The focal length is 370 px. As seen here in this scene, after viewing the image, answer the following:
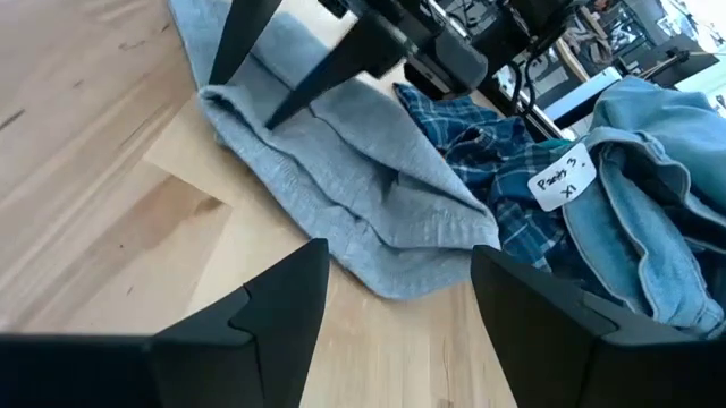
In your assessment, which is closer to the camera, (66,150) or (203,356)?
(203,356)

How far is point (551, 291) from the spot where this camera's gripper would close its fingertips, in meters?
0.046

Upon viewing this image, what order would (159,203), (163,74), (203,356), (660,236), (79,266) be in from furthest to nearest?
(660,236) → (163,74) → (159,203) → (79,266) → (203,356)

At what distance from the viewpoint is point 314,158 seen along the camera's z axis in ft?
0.689

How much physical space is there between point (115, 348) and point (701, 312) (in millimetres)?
322

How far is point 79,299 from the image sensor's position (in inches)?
4.54

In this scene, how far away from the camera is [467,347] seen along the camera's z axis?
0.229 meters

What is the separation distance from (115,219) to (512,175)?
25.1 centimetres

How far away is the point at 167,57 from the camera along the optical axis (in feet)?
0.610

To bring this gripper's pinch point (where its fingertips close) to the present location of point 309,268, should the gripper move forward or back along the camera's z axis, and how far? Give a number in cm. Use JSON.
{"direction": "back", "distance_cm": 2.4}

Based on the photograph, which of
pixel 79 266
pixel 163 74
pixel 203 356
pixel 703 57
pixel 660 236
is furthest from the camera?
pixel 703 57

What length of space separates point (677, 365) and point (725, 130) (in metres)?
0.351

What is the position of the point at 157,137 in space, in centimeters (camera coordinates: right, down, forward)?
(-9.0, -2.9, 16.0)

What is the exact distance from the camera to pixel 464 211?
20.4cm

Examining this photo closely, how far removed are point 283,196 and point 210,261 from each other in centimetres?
5.1

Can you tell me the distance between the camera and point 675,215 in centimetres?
27.1

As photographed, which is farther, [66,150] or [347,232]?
[347,232]

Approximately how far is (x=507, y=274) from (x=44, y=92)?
0.174m

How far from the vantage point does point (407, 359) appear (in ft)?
0.630

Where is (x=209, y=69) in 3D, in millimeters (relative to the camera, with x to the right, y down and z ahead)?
(-82, -72, 196)

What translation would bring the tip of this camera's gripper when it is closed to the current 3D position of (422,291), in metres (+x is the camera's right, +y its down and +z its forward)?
(0.023, 0.030, 0.095)

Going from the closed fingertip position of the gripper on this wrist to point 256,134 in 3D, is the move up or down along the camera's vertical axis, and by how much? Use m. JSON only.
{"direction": "up", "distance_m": 0.055}

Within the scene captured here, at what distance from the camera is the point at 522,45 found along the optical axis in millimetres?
482

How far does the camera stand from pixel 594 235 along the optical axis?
10.34 inches

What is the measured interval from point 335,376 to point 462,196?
0.370ft

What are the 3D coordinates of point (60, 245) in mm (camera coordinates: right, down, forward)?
(-98, 13, 119)

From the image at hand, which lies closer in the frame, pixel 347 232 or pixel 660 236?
pixel 347 232
